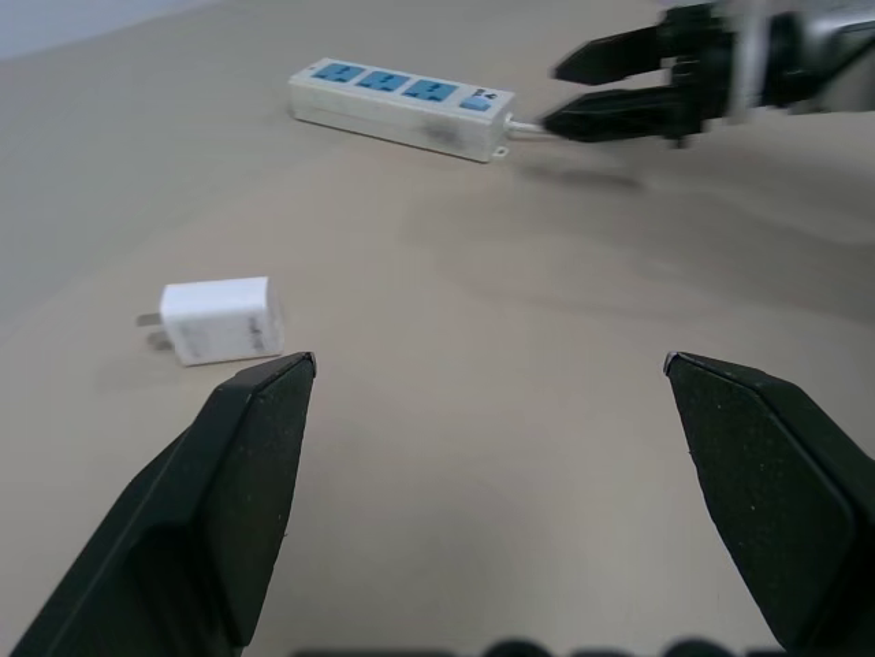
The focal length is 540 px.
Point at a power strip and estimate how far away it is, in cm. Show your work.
Position in the image: (439, 115)
Edge pixels: (290, 86), (507, 129)
Size in the image = √((507 - 290)² + (129 - 86)²) = 221 px
Physical size ≈ 16.7 cm
Depth = focal length × physical size / size in the image = 540 × 16.7 / 221 = 40.8 cm
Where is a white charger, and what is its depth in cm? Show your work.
Position in the image: (213, 320)
Edge pixels: (207, 282), (214, 361)
Size in the image = √((214 - 207)² + (361 - 282)²) = 79 px
Physical size ≈ 3.6 cm
Depth = focal length × physical size / size in the image = 540 × 3.6 / 79 = 24.6 cm
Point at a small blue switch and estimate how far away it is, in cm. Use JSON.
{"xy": [479, 103], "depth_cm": 38.2}
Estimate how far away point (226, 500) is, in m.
0.063
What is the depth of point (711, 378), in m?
0.088
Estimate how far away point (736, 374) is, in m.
0.083
